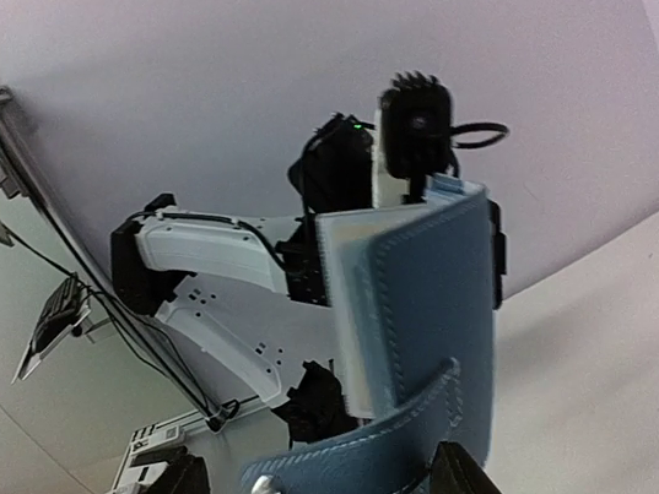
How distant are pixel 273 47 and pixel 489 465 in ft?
2.038

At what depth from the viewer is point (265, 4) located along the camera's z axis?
1.712 ft

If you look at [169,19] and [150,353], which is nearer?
[169,19]

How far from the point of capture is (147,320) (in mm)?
696

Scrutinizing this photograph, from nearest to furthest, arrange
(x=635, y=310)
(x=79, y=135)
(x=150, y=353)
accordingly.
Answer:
1. (x=635, y=310)
2. (x=79, y=135)
3. (x=150, y=353)

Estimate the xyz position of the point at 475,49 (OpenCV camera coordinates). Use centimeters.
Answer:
(21.9, -29.4, 55.8)

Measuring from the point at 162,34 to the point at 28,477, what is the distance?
197.6cm

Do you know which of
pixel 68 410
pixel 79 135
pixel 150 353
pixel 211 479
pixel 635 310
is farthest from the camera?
pixel 68 410

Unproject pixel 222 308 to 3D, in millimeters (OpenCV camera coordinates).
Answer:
(-131, 75, 503)

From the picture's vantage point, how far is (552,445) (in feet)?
1.377

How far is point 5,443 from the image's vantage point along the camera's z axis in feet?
4.284

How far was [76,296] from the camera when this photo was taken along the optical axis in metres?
0.668

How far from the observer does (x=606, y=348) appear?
1.602ft

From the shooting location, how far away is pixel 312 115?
1.926ft

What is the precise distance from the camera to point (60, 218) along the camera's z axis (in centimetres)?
60.1

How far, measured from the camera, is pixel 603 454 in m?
0.370

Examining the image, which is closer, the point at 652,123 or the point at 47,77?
the point at 47,77

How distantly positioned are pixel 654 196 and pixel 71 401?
68.54 inches

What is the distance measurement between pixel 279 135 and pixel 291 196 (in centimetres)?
9.5

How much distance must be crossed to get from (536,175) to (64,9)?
79.8 centimetres

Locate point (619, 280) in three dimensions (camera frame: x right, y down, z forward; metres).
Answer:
(0.469, 0.049, 0.573)

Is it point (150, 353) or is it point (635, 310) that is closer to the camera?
point (635, 310)

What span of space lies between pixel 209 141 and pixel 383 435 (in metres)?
0.571
